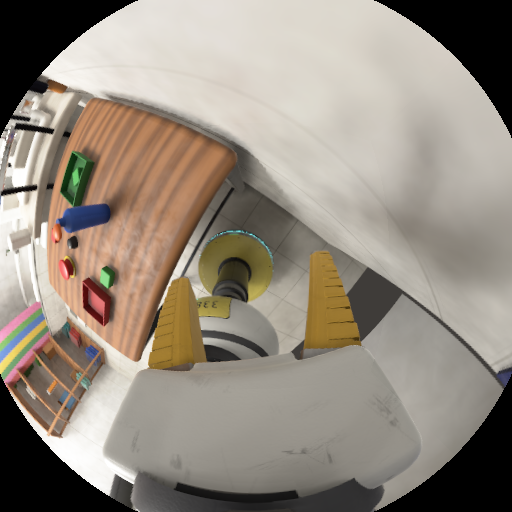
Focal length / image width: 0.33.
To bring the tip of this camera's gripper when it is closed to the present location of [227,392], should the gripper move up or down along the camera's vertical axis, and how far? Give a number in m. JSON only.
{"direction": "down", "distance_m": 0.016}

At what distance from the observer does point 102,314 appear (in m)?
0.41

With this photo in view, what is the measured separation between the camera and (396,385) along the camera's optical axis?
877mm

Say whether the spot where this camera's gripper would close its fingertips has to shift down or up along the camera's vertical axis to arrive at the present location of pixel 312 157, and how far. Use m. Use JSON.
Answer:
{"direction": "up", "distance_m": 0.154}

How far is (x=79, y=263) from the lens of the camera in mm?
356

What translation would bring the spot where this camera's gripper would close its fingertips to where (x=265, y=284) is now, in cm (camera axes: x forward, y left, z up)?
(84.1, -6.3, -15.0)

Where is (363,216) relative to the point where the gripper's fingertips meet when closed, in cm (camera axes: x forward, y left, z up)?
(8.9, -19.7, 9.1)

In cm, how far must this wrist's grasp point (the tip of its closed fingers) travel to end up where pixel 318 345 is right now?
11.5

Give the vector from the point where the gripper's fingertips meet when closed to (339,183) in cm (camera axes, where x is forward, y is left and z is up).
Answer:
(4.6, -12.9, 12.7)

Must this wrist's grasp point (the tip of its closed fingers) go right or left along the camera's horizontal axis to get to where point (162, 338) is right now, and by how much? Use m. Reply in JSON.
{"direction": "left", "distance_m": 0.044}

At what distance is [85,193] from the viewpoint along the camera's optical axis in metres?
0.29

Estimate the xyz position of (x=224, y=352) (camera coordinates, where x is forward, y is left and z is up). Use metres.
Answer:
(0.309, 0.065, -0.200)

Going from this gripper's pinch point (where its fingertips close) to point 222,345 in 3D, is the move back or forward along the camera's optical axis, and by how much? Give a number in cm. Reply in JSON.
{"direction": "forward", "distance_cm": 15.3}

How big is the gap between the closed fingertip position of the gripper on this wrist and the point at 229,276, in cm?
59.0

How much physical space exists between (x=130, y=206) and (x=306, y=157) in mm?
393

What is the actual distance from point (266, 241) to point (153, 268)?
90.5cm

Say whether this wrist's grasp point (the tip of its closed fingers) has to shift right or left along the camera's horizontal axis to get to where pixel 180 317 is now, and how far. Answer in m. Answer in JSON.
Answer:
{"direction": "left", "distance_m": 0.041}

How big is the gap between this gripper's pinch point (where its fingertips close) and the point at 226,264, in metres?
0.76

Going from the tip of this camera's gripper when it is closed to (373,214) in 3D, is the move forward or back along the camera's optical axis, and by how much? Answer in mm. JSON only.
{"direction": "forward", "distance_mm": 48}

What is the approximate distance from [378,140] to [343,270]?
139.2cm
